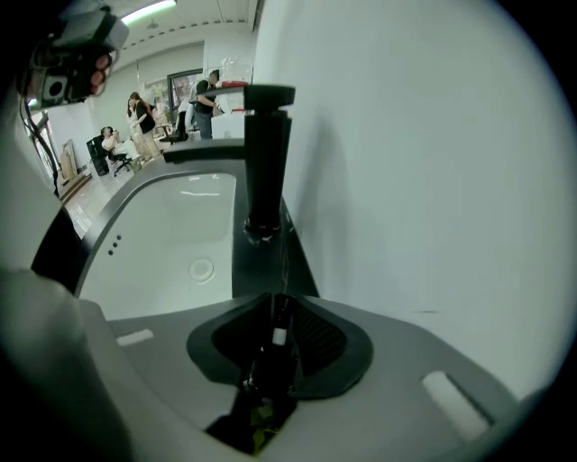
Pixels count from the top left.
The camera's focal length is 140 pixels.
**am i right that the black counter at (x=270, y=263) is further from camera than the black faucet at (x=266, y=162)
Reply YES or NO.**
YES.

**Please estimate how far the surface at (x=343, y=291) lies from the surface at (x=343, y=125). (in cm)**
15 centimeters.

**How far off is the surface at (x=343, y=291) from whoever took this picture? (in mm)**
121 millimeters.

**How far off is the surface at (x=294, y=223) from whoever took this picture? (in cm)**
24 centimeters.

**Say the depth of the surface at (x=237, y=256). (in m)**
0.18 meters.

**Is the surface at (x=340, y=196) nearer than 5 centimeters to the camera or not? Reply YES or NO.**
NO.

